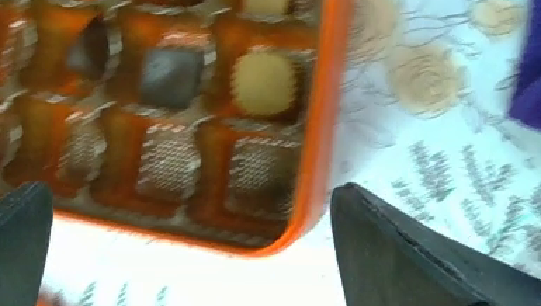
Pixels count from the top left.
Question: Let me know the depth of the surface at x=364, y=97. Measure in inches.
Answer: 10.6

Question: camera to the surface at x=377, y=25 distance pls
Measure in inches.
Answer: 10.6

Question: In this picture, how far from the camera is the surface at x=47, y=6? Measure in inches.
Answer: 10.1

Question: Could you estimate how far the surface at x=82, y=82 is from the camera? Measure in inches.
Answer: 10.7

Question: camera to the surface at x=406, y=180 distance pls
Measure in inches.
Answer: 10.5

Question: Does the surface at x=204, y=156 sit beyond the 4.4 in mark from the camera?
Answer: Yep.

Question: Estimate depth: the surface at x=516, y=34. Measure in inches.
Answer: 10.2

